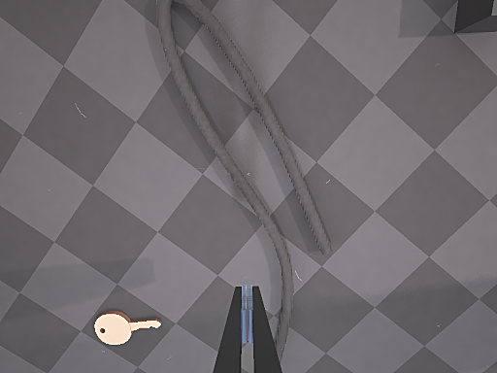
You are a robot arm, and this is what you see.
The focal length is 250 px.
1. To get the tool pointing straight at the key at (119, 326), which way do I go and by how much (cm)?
The planar move that aligns the end effector with the key at (119, 326) is 8.7 cm left and 5.5 cm down.
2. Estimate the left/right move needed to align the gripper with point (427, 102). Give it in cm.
The lateral shift required before the jaws line up with point (427, 102) is 10.1 cm right.
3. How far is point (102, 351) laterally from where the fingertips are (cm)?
Seen from the wrist camera, point (102, 351) is offset from the fingertips by 10.4 cm left.
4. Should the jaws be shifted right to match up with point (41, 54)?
no
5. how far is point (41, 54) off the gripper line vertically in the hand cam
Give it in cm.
To line the gripper up with point (41, 54) in its own frame, it must move 11.7 cm up.
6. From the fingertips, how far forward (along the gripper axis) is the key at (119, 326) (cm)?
The along-axis distance from the fingertips to the key at (119, 326) works out to 4.2 cm.
